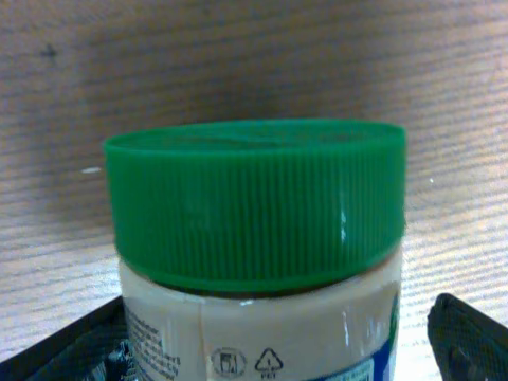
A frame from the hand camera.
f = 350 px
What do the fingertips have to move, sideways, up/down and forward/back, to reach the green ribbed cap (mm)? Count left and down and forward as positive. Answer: (+3, -44, -18)
